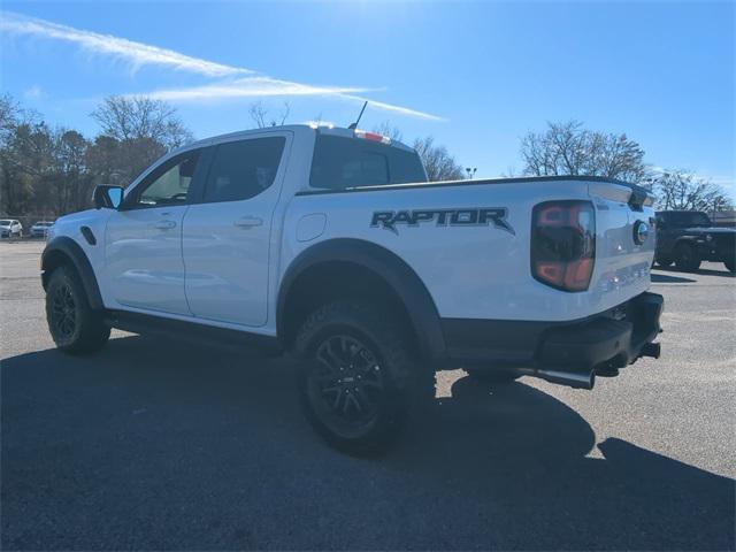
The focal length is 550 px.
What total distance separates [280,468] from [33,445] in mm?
1575

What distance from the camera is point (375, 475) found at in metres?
3.12

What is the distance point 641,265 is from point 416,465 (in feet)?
6.32

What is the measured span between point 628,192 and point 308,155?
6.85 feet

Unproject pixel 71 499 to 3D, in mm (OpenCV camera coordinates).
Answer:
(-1498, 1131, 2785)

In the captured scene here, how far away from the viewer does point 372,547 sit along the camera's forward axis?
95.7 inches

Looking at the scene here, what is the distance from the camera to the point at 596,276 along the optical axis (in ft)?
9.14

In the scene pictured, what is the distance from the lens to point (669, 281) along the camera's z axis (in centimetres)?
1414

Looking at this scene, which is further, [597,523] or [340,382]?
[340,382]

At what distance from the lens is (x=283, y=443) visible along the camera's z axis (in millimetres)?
3523

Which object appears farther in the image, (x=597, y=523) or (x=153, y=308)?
(x=153, y=308)

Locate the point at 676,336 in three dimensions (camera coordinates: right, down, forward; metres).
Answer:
(3.91, 0.76, 6.97)

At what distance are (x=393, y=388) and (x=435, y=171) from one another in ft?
145

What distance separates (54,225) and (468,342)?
187 inches

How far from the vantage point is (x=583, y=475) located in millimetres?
3121

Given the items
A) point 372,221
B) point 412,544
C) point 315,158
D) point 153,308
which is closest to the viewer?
point 412,544

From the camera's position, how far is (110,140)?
2028 inches

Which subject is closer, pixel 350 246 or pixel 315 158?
pixel 350 246

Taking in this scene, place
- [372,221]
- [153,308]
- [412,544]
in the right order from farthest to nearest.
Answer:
1. [153,308]
2. [372,221]
3. [412,544]

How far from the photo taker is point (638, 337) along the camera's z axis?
3.47 meters

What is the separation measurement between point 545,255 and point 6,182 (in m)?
73.1

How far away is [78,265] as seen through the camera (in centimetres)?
523

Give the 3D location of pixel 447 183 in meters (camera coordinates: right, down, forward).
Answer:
(0.43, -0.50, 2.99)
